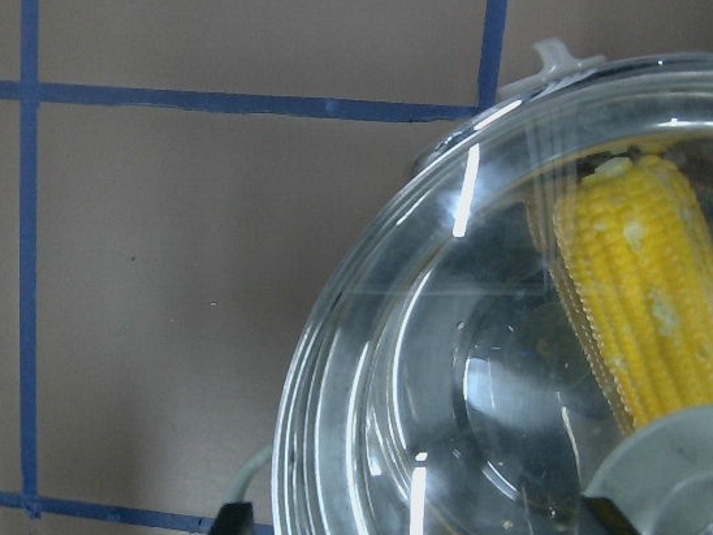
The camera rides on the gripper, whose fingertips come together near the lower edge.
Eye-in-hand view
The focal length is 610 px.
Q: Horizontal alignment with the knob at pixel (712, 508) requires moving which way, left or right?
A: right
